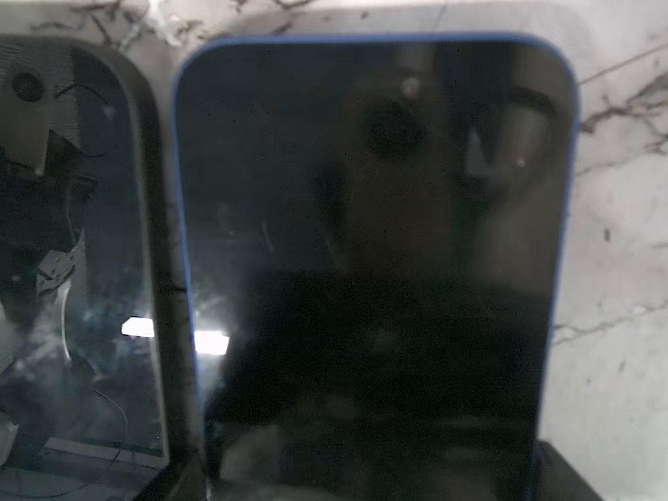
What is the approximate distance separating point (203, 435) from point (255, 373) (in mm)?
19

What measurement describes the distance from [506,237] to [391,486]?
0.187 feet

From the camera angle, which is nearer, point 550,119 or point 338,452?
point 550,119

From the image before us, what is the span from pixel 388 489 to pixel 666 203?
0.265 ft

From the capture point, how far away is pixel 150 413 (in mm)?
90

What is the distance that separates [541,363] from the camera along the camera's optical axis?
81mm

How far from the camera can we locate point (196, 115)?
2.92 inches

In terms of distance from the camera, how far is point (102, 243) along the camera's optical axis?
8.0 centimetres

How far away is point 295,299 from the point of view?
8.1 centimetres

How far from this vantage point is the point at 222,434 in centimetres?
9.1

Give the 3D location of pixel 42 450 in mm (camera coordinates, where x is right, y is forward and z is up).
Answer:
(-64, 95, -42)

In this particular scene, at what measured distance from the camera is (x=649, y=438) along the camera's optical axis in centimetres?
9.1

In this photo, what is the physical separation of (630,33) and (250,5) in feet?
0.230

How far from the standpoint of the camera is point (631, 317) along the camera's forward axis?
0.084 meters

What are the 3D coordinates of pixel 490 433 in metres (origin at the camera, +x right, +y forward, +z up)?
(0.033, 0.085, -0.036)

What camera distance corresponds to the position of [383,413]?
86 mm

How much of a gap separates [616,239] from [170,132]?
0.093m

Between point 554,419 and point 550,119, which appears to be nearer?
point 550,119

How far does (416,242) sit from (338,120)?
0.025 m

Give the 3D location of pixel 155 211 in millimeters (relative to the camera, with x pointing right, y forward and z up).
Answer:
(-34, 81, 7)
